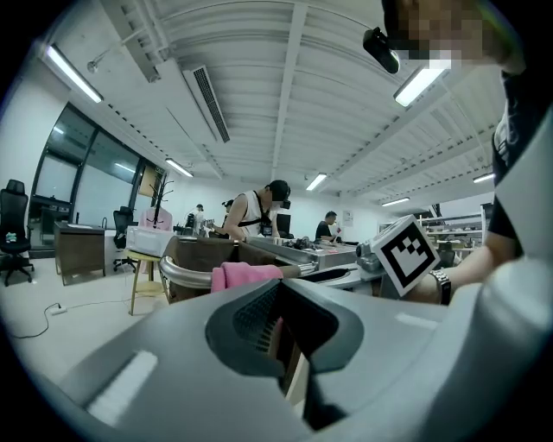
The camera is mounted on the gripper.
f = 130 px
depth to point (312, 304) = 7 centimetres.
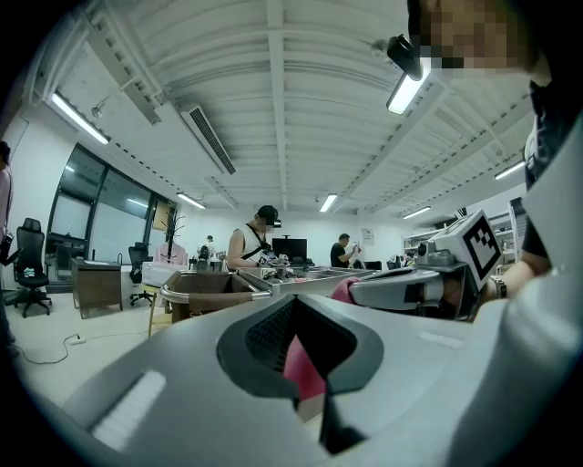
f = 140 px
depth to point (249, 323) = 6 centimetres.
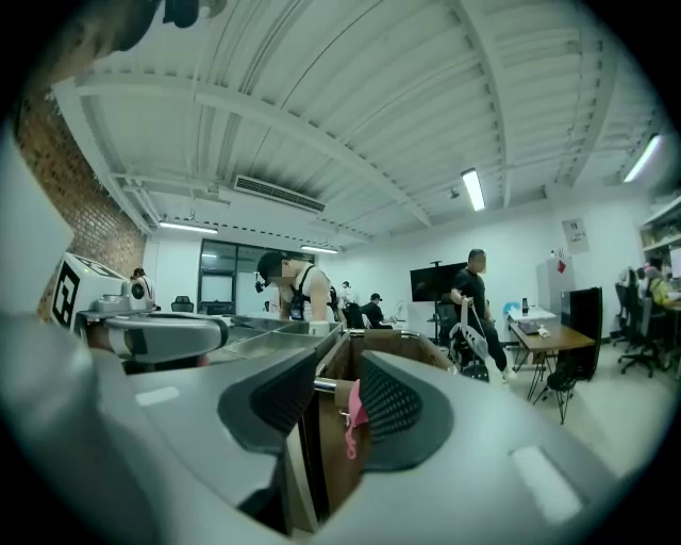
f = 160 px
depth to point (261, 391) = 6 centimetres.
